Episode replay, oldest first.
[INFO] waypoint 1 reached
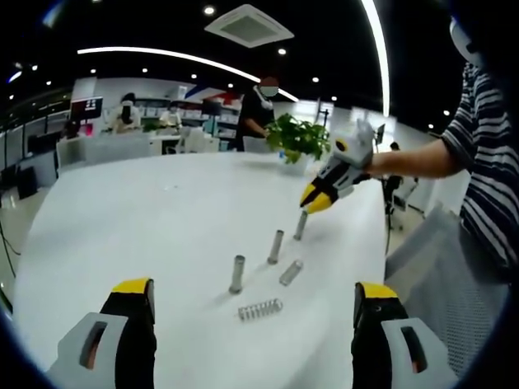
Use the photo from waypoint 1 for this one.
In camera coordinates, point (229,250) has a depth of 27.9 cm.
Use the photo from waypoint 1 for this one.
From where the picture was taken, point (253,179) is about 71.0 cm away.
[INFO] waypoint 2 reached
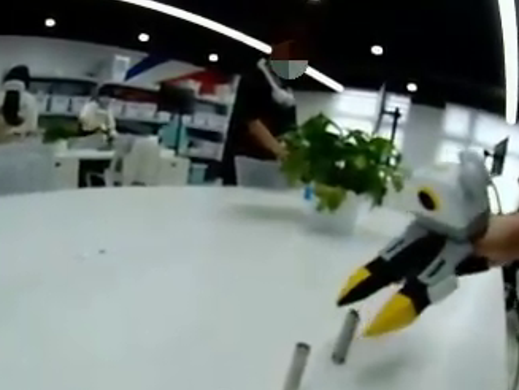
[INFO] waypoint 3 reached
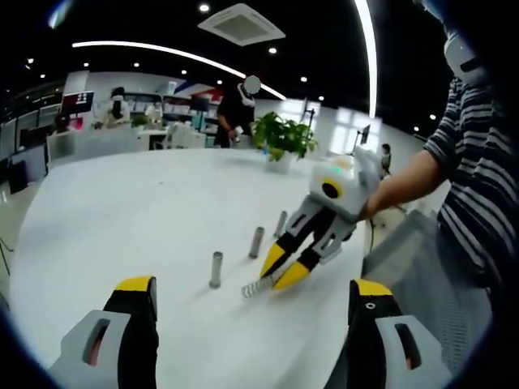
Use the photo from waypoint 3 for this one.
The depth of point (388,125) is 322.7 cm.
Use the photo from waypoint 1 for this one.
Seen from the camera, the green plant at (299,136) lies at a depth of 86.4 cm.
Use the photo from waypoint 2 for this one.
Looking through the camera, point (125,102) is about 453.8 cm away.
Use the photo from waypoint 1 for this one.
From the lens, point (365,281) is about 23.4 cm away.
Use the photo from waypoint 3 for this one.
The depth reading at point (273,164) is 91.8 cm.
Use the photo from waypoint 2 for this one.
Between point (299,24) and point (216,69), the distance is 171.4 cm.
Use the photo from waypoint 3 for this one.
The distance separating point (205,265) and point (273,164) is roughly 75.6 cm.
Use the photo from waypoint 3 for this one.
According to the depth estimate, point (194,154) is 101.0 cm from the camera.
